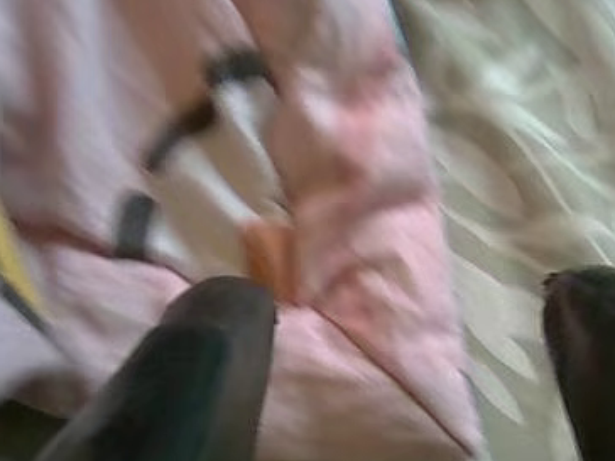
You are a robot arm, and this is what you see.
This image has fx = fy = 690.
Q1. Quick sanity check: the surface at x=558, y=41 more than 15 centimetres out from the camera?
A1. Yes.

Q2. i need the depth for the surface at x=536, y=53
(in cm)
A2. Around 22.5 centimetres.

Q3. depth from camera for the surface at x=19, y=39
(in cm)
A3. Around 16.9 centimetres.

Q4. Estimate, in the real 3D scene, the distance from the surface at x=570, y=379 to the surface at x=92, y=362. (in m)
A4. Around 0.112 metres.

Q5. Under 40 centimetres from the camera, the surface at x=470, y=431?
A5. Yes.

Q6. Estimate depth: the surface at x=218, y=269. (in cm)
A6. Around 18.1 centimetres.

